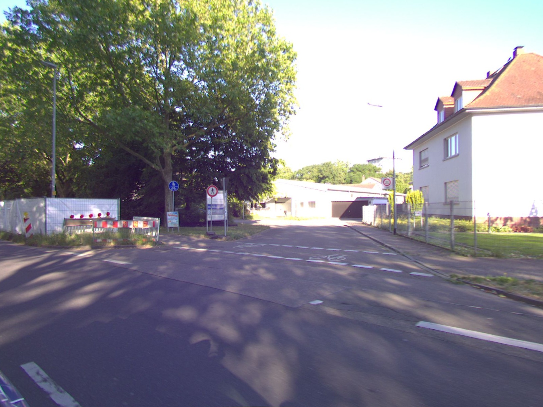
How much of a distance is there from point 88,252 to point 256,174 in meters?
15.2

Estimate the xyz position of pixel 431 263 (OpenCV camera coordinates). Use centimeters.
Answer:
(399, 146, 861)

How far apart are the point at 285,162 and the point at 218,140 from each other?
240 inches

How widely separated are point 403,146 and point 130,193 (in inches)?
1012

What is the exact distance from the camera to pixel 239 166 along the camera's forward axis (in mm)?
26722

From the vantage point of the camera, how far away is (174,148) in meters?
22.4

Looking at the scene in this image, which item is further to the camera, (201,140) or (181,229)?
(201,140)

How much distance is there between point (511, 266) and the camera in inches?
310

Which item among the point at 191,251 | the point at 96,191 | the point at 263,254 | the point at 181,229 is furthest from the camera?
the point at 96,191

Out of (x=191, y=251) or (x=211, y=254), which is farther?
(x=191, y=251)

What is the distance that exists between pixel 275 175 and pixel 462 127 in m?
13.2

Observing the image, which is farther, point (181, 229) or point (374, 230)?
point (181, 229)

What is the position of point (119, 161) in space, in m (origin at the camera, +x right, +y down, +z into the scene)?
(-14.21, -3.78, 31.10)

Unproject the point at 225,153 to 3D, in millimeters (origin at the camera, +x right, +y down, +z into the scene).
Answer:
(-3458, -3701, 25400)

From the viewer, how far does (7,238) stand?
680 inches

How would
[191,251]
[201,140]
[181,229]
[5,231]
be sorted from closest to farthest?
1. [191,251]
2. [5,231]
3. [181,229]
4. [201,140]

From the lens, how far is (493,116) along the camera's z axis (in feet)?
66.6

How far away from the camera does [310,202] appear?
4398cm

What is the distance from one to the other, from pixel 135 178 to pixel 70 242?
1802 cm

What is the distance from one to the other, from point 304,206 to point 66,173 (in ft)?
93.2

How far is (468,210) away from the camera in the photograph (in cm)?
2111

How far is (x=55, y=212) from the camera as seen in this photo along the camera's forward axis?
15553 millimetres

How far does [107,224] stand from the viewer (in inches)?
546
